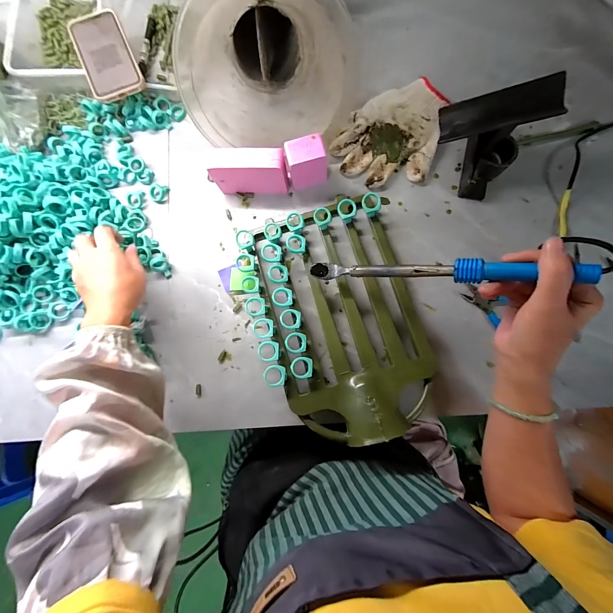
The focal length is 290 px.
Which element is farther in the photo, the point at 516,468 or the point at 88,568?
the point at 516,468

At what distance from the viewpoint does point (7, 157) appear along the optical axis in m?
0.46

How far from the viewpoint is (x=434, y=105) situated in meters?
0.46

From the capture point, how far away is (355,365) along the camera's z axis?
1.340 feet

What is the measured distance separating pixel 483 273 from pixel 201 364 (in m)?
0.38

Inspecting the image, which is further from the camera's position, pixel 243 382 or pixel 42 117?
pixel 42 117

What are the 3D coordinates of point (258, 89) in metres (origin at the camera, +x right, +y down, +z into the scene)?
(-0.076, -0.342, 0.459)

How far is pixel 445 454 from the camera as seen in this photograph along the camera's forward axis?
51.4cm

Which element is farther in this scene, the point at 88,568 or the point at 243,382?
the point at 243,382

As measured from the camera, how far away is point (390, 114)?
46.9 centimetres

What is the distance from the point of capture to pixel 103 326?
321 millimetres

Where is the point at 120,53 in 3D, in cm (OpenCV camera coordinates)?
(-29.0, -39.4, 45.4)

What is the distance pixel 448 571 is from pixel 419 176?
1.519ft

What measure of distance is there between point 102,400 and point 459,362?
438 mm

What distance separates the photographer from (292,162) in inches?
15.93

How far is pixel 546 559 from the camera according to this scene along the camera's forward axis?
0.27m

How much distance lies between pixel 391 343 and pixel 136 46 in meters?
0.65

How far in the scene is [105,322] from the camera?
1.073ft

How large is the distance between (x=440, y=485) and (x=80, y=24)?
0.85 metres

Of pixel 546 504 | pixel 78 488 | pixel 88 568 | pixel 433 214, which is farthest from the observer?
pixel 433 214

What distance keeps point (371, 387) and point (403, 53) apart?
1.877 ft

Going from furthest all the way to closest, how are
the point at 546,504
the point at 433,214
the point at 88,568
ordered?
the point at 433,214 > the point at 546,504 > the point at 88,568

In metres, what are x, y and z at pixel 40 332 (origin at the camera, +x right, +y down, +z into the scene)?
(-0.420, 0.041, 0.460)
